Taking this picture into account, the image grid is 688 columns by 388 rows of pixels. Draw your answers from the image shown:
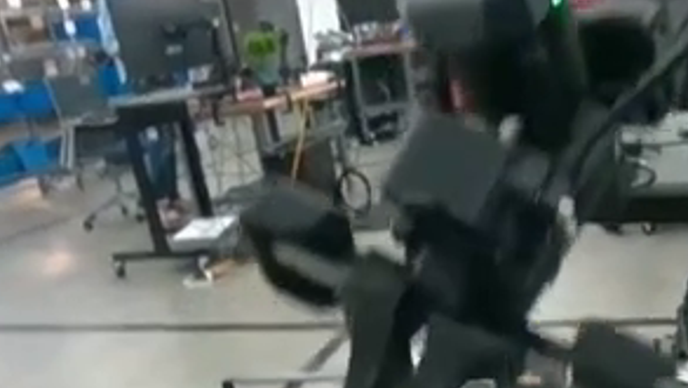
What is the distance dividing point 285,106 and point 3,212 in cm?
243.5

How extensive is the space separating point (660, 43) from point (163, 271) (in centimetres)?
444.5

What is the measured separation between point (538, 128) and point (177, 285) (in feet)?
13.564

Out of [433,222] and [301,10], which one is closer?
[433,222]

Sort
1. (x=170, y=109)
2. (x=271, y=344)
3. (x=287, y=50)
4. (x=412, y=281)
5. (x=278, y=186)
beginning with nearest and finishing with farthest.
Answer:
(x=412, y=281), (x=278, y=186), (x=271, y=344), (x=170, y=109), (x=287, y=50)

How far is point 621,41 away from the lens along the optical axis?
34.0cm

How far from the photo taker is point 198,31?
14.850ft

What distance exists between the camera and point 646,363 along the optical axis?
257 mm

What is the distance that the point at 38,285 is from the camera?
4.725 meters

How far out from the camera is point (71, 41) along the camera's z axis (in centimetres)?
574.5

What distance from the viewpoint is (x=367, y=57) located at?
18.531ft

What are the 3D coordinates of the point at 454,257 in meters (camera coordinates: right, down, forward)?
(0.041, 0.023, 0.282)

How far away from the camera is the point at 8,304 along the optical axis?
446.4 centimetres

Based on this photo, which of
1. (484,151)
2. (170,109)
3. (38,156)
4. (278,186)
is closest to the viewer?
(484,151)

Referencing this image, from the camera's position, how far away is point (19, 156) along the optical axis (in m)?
5.983

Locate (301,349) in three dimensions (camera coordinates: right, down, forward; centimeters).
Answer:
(-16.5, 64.4, 320.7)

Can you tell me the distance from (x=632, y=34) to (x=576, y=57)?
0.042 m

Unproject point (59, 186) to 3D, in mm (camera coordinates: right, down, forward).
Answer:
(-1974, -23, 6021)

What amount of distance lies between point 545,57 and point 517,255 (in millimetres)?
83

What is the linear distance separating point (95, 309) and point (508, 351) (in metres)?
4.170

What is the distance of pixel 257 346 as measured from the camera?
10.880 feet

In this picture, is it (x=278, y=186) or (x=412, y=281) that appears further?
(x=278, y=186)
